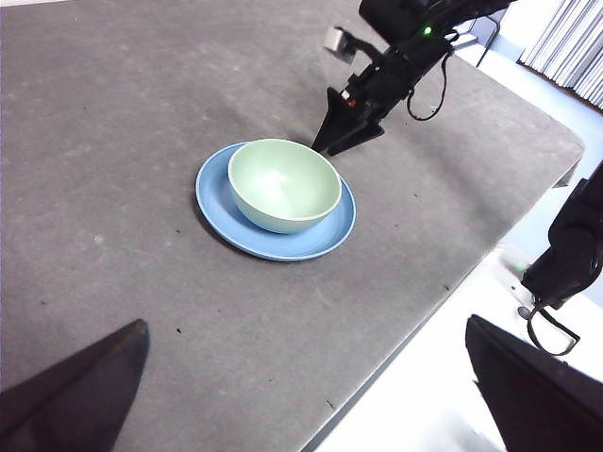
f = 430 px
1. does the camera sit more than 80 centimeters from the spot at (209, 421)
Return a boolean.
false
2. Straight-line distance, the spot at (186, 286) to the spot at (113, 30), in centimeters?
52.4
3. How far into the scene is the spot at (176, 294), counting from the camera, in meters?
0.434
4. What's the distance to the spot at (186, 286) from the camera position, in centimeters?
44.3
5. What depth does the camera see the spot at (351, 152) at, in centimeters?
66.9
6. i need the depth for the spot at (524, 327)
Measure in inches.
20.3
